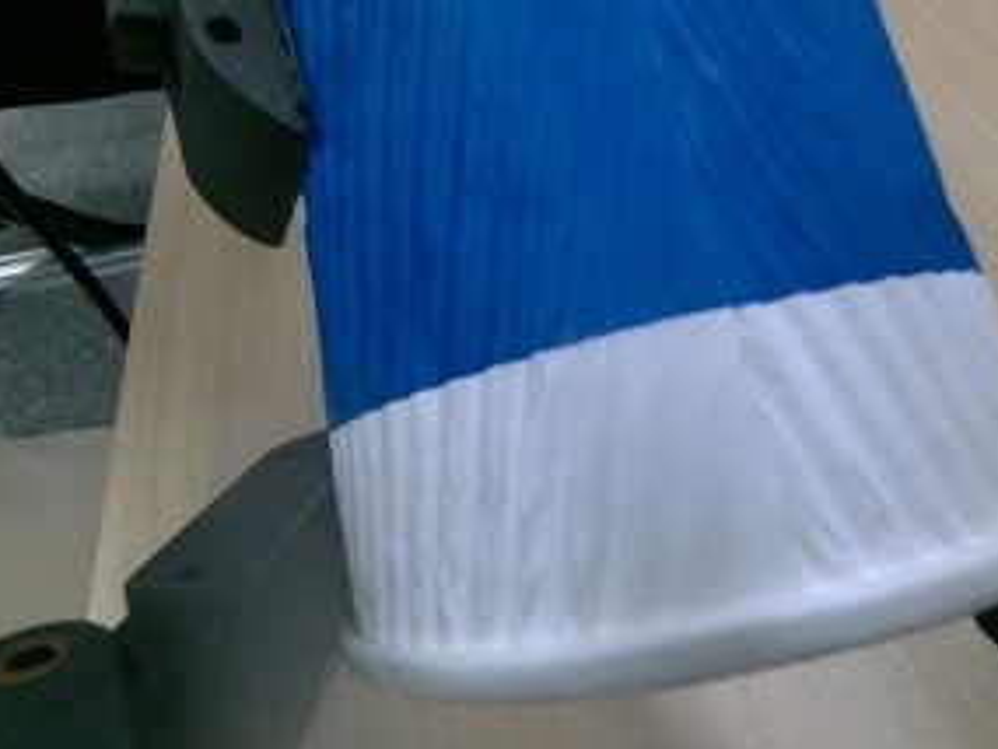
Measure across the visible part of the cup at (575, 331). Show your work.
Physical size ≈ 6.5 cm
Edge pixels: (322, 357), (988, 290)
Apparent size = √((988 − 322)² + (357 − 290)²) = 669 px
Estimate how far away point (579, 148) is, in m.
0.066
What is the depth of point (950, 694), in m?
0.168
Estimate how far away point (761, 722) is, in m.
0.166
